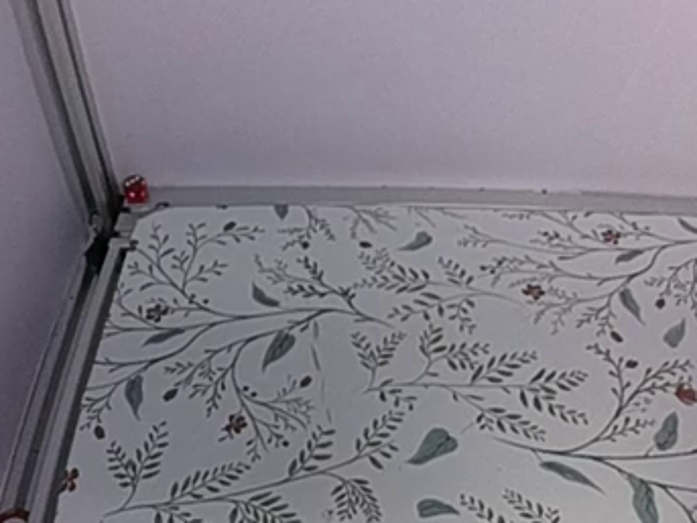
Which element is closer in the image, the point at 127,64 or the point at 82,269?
the point at 127,64

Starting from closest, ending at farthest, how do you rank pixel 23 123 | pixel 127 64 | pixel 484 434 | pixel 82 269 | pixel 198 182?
pixel 484 434
pixel 23 123
pixel 127 64
pixel 82 269
pixel 198 182

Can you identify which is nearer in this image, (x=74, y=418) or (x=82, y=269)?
(x=74, y=418)

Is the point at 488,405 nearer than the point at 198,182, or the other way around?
the point at 488,405

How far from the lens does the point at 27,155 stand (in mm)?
454

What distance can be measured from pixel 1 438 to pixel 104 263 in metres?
0.151

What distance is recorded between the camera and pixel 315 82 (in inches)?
19.81

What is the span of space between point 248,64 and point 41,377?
273 mm

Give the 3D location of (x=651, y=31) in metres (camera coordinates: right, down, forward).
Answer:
(0.220, -0.170, 0.456)

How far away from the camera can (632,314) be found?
1.494 ft

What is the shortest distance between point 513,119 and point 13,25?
0.372m

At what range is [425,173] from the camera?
1.843 ft

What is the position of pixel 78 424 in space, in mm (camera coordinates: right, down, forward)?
(-167, 99, 398)

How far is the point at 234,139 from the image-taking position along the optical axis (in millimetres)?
540

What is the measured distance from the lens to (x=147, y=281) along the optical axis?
0.478 meters

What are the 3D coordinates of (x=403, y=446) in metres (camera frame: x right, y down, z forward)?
(0.032, 0.106, 0.388)

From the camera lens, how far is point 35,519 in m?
0.364

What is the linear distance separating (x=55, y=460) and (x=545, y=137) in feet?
1.397

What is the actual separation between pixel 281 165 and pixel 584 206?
24.6 cm

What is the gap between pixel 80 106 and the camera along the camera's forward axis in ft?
1.622

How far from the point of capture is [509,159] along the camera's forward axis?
54.8 cm

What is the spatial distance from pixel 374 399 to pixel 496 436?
76 millimetres

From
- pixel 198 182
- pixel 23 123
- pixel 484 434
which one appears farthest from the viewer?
pixel 198 182
